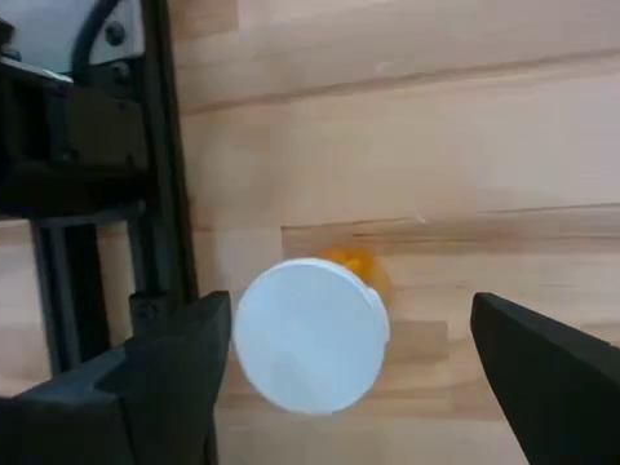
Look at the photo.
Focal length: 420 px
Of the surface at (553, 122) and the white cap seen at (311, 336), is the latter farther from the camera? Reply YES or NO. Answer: NO.
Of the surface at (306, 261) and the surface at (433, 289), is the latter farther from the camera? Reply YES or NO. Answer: YES.
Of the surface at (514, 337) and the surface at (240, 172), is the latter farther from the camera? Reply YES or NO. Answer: YES.
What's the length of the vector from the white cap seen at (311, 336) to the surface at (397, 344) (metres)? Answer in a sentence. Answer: In the real scene, the white cap seen at (311, 336) and the surface at (397, 344) are separated by 0.07 m, point to point.
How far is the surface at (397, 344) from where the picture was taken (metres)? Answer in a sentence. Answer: The photo places the surface at (397, 344) at a depth of 0.19 m.
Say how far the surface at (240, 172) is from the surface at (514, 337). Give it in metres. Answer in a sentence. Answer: Between the surface at (240, 172) and the surface at (514, 337), the distance is 0.14 m.
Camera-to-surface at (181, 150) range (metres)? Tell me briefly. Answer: The surface at (181, 150) sits 0.19 m from the camera.
